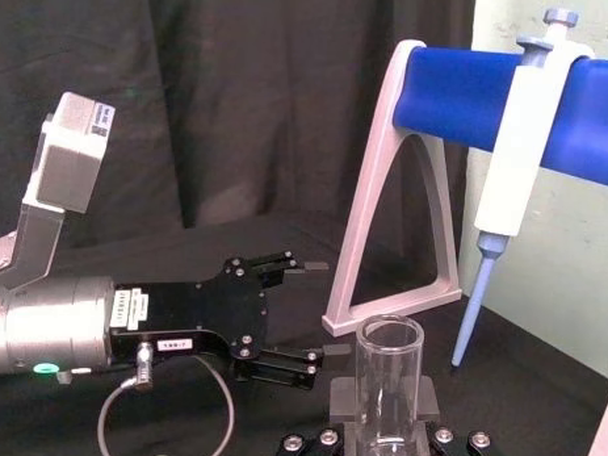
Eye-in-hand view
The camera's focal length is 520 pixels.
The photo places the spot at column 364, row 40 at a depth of 30.8 inches.
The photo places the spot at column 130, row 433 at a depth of 16.1 inches.
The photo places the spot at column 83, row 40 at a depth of 25.1 inches.
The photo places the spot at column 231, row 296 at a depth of 14.1 inches.
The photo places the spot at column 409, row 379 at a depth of 5.4 inches.
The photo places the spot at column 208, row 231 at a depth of 30.7 inches.
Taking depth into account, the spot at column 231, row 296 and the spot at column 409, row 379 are 9.2 inches apart.
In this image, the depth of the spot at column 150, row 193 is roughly 29.4 inches.
